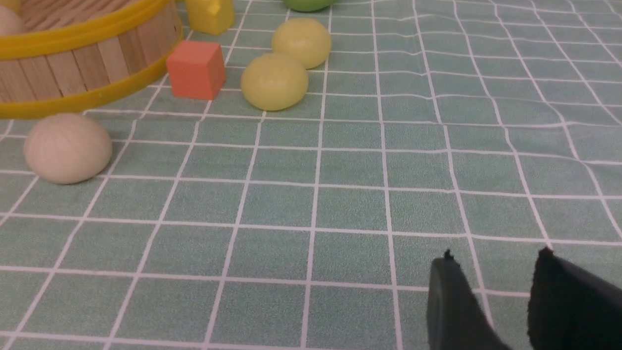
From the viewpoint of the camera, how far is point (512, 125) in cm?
36.0

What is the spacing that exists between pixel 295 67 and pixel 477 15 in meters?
0.255

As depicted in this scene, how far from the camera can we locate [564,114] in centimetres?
36.9

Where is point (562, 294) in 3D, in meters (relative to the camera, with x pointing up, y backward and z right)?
(-0.026, -0.097, 0.054)

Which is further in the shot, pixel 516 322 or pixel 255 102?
pixel 255 102

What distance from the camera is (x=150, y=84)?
42.2cm

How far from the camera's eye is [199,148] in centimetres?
35.3

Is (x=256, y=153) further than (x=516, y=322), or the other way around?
(x=256, y=153)

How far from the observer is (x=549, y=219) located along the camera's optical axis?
28.5 cm

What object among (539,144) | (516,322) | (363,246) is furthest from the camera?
(539,144)

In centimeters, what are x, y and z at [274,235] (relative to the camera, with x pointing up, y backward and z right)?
(-3.9, -28.6, -2.3)

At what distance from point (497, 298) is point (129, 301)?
0.205 meters

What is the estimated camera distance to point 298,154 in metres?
0.344

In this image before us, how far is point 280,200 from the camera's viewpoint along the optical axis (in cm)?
30.8

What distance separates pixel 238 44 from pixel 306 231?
10.58 inches

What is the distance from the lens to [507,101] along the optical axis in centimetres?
38.5

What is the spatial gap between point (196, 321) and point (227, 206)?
85 mm

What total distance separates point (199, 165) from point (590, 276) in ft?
0.931

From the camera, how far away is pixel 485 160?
1.082 ft

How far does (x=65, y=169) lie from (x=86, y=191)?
0.82 inches

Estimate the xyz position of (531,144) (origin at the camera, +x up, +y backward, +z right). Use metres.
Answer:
(0.023, -0.341, 0.168)

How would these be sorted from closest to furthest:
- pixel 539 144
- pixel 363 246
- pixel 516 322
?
pixel 516 322
pixel 363 246
pixel 539 144

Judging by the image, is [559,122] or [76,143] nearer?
[76,143]
